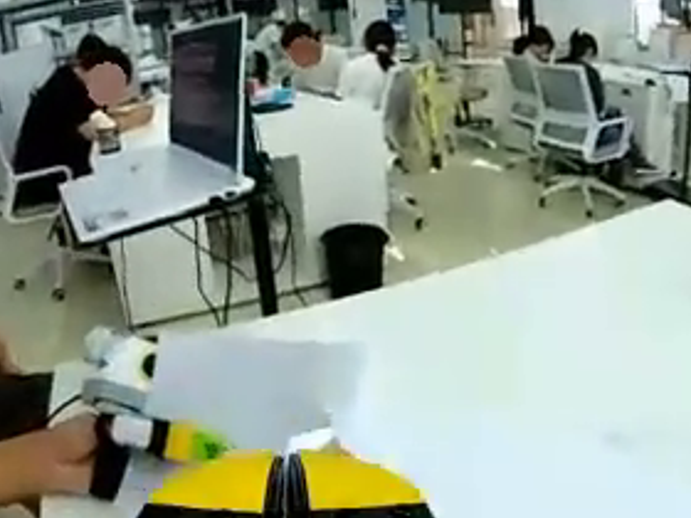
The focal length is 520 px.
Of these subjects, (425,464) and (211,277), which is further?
(211,277)

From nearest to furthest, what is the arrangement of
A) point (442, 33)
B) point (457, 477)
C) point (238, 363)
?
point (238, 363), point (457, 477), point (442, 33)

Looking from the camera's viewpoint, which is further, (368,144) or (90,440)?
(368,144)

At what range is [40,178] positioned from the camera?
2038 mm

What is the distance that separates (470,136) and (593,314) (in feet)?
13.75

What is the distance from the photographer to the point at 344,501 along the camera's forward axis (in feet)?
0.29

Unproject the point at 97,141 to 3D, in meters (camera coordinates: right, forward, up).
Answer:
(-0.983, 1.859, 0.461)

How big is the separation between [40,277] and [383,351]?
2.49 m

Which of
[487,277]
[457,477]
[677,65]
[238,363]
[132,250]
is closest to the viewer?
[238,363]

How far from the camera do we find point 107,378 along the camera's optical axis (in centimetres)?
39.0

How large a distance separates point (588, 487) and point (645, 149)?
320.1 centimetres

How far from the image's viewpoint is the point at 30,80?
3.50 meters

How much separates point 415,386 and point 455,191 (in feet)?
9.97

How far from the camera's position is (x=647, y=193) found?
3057mm

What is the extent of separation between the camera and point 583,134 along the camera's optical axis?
2680mm

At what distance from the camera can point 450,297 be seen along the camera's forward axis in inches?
27.45

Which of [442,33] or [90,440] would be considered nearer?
[90,440]

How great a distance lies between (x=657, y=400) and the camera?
1.517 feet

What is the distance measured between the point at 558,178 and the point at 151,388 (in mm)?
3375

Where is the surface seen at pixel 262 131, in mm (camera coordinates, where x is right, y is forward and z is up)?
(-325, 2000, 505)

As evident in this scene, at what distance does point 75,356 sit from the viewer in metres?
1.79

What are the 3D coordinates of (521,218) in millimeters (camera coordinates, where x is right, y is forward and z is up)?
(1041, 2923, 224)

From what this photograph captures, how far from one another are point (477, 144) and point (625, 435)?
4.41 metres
